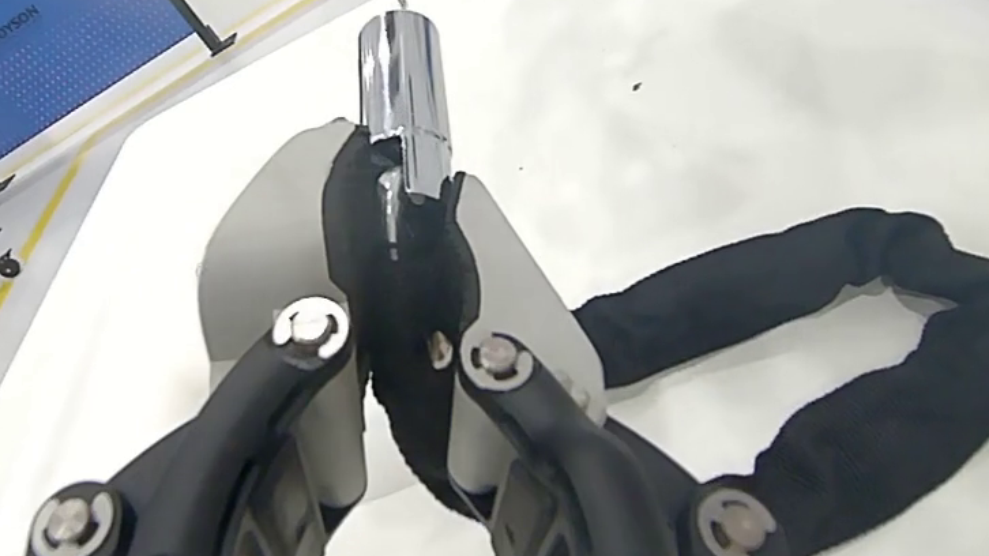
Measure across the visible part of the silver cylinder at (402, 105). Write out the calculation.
Physical size ≈ 1.7 cm
Edges: (360, 110), (445, 100)
Size in pixels = √((445 - 360)² + (110 - 100)²) = 86 px
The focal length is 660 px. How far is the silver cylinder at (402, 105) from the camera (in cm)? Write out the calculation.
Distance from the camera = focal length × physical size / size in pixels = 660 × 1.7 / 86 = 13.0 cm
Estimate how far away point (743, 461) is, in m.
0.198
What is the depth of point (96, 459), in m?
0.286
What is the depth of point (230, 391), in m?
0.083
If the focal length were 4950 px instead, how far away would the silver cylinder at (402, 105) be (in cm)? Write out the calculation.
Distance from the camera = focal length × physical size / size in pixels = 4950 × 1.7 / 86 = 97.8 cm
